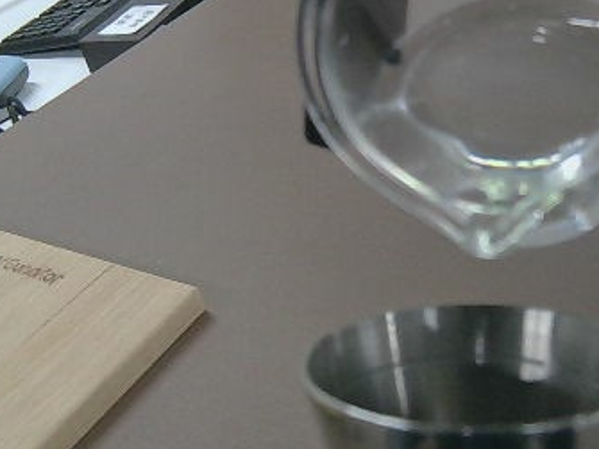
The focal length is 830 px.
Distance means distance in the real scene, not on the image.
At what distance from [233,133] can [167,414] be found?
0.888ft

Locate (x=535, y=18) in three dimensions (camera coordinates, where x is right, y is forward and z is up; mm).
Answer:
(30, 101, 26)

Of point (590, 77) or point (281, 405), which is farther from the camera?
point (281, 405)

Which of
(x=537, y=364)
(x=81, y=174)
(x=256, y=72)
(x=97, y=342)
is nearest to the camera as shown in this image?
(x=537, y=364)

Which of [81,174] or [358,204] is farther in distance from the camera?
[81,174]

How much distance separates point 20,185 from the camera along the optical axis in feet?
2.089

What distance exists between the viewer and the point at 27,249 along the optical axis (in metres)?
0.530

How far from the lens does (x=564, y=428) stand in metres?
0.089

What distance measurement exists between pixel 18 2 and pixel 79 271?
3.101 ft

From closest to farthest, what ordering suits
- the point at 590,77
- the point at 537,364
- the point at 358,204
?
the point at 590,77
the point at 537,364
the point at 358,204

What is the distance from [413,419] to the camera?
0.425ft

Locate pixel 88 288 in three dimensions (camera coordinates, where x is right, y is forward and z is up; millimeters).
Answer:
(-116, 483, -36)

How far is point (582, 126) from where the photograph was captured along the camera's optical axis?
0.099m

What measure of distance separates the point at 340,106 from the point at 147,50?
72.1 centimetres

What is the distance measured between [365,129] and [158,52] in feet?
2.329

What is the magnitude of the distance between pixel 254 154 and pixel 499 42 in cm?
50.0

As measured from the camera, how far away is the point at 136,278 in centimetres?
48.1

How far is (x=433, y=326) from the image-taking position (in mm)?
129

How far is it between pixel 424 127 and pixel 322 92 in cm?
1.8

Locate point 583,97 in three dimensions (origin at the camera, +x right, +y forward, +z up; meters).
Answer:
(0.035, 0.099, 0.016)

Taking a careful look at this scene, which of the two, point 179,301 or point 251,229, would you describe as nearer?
point 179,301

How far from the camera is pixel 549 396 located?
0.129 m

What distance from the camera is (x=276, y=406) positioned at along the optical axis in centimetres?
40.1
